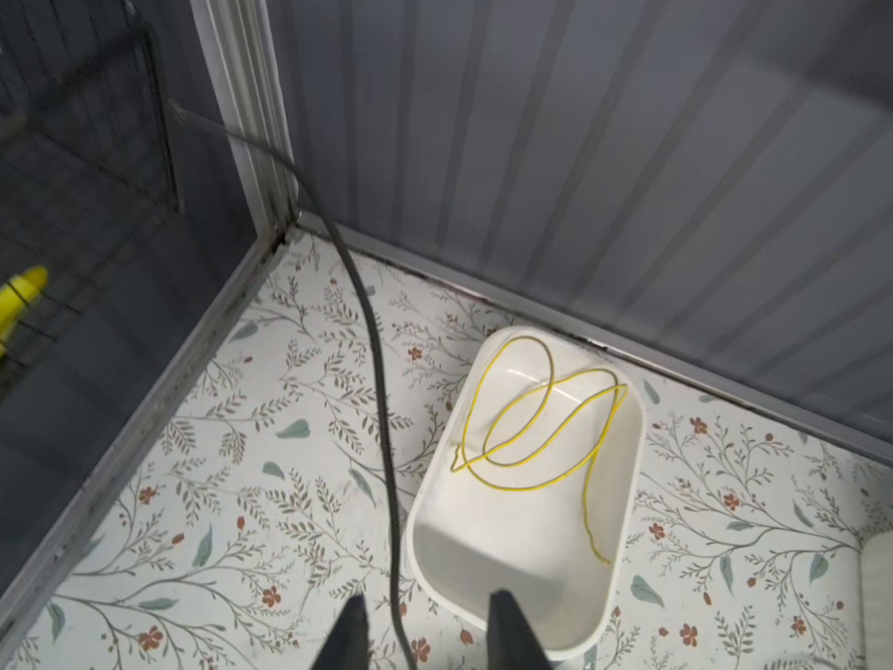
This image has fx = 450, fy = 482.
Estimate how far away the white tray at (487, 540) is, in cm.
36.9
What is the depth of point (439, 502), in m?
0.41
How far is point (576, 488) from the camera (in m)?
0.43
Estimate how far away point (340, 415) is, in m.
0.44
